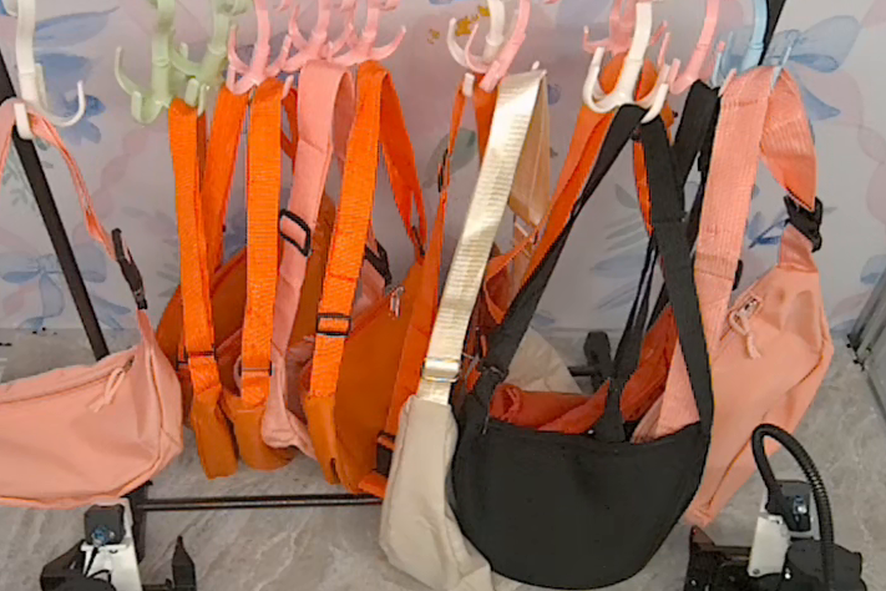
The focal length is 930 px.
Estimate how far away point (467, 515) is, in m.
0.962
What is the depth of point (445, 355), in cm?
85.2
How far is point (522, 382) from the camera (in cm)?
104.3
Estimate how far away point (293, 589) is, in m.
1.004
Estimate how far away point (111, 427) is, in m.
0.951
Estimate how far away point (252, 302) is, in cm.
81.4
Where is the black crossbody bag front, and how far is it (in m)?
(536, 505), 0.965 m
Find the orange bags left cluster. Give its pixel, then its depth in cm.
(299, 323), 87.2 cm
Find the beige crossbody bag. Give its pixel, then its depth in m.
(420, 533), 0.918 m
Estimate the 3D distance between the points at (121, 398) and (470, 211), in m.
0.408
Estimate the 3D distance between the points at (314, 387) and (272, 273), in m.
0.116
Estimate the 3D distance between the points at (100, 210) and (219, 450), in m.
0.369
